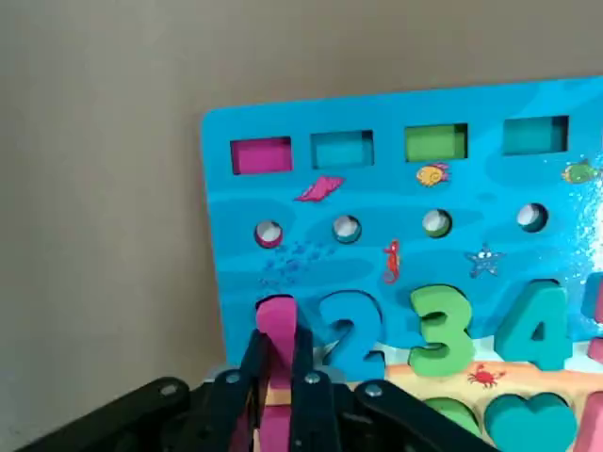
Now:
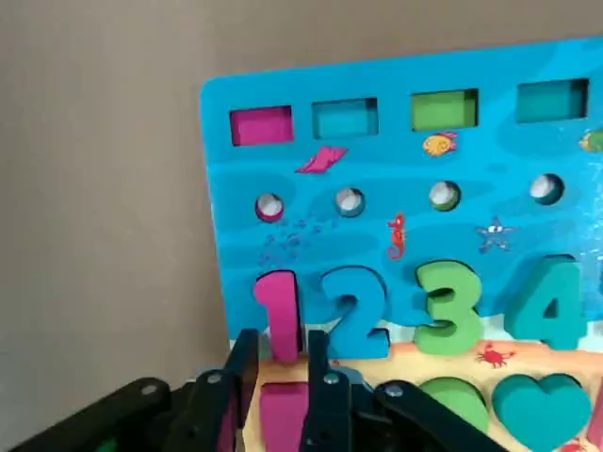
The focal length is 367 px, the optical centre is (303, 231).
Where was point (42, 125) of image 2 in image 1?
[82, 204]
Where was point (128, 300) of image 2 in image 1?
[161, 373]
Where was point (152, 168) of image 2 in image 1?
[190, 247]
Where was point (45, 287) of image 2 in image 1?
[77, 359]
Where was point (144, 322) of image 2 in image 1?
hidden
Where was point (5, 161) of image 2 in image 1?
[43, 237]
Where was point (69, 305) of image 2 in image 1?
[100, 377]
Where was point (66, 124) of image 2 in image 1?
[106, 204]
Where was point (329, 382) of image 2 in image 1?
on the gripper
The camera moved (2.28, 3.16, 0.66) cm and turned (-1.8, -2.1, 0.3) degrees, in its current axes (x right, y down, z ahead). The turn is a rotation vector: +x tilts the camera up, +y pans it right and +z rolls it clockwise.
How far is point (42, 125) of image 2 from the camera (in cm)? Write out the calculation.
In image 1: (82, 204)
Lens distortion: small
Corrected for the turn = (82, 204) rotated by (1.8, 2.1, -0.3) degrees = (99, 194)
Parallax in y = 194 - 125 = 69 px
Pixels from centre = 194 - 231 = -37 px
Depth = (focal length * move down - pixels from centre * move ahead) / parallax = (367 * 3.16 - (-37) * 0.66) / 69 = (1159.72 - (-24.42)) / 69 = 1184.14 / 69 = 17.2 cm
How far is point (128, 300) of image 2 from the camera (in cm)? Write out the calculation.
In image 1: (161, 373)
Lens distortion: small
Corrected for the turn = (161, 373) rotated by (1.8, 2.1, -0.3) degrees = (178, 359)
Parallax in y = 359 - 300 = 59 px
Pixels from centre = 359 - 231 = 128 px
Depth = (focal length * move down - pixels from centre * move ahead) / parallax = (367 * 3.16 - 128 * 0.66) / 59 = (1159.72 - 84.48) / 59 = 1075.24 / 59 = 18.2 cm
